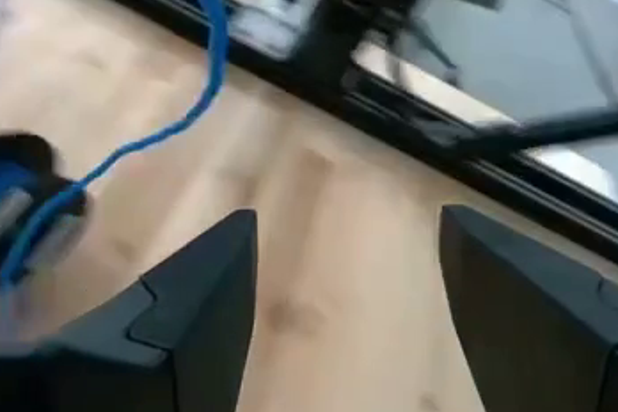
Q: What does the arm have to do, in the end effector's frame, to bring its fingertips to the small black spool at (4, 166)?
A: 5.2 in to the left / 1.6 in down / 4.9 in forward
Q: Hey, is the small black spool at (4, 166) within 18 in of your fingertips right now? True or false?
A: true
